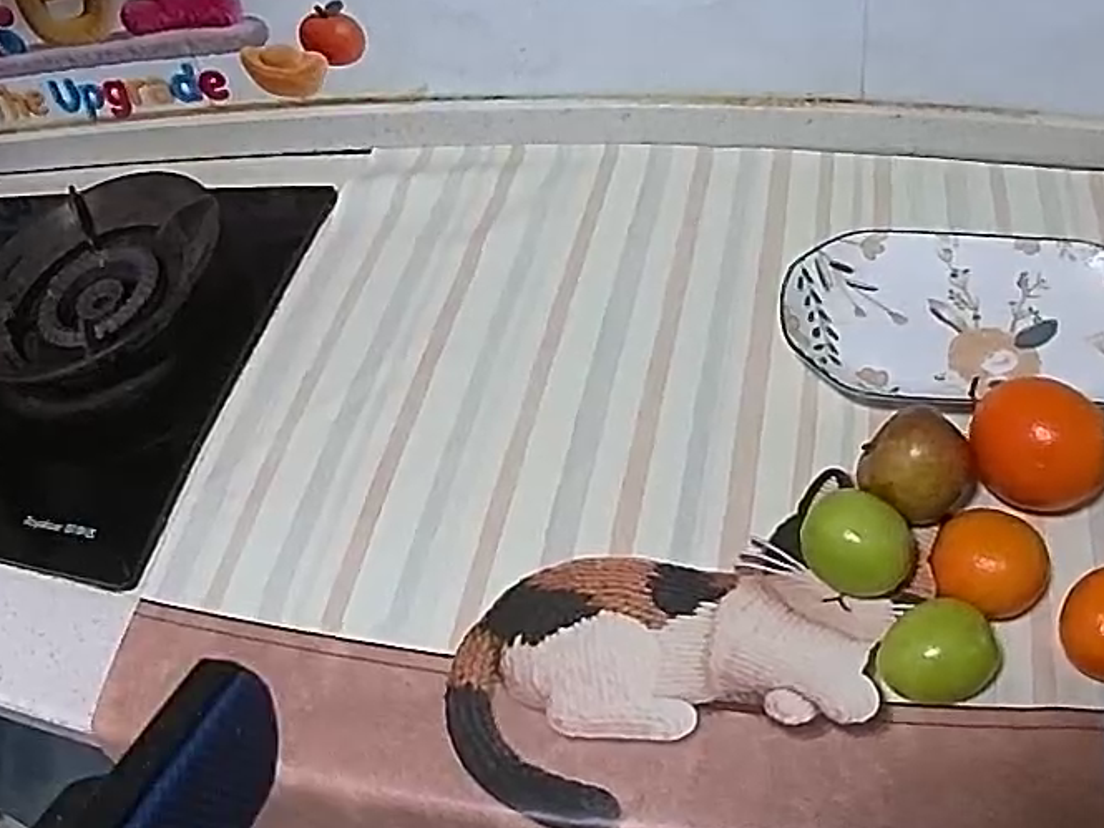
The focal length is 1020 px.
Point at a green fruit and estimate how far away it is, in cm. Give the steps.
Position in the image: (943, 652)
Edge pixels: (904, 697), (977, 613)
Size in the image = √((977 - 904)² + (697 - 613)²) = 111 px
Real size ≈ 5.6 cm
Distance from the camera = focal length · real size / size in the image = 1020 · 5.6 / 111 = 51.5 cm
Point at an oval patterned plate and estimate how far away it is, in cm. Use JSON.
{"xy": [897, 316], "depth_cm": 68.9}
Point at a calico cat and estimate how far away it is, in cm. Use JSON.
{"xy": [611, 646], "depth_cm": 54.1}
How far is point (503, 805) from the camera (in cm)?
47.9
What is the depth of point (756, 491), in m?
0.606
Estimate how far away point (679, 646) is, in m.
0.538
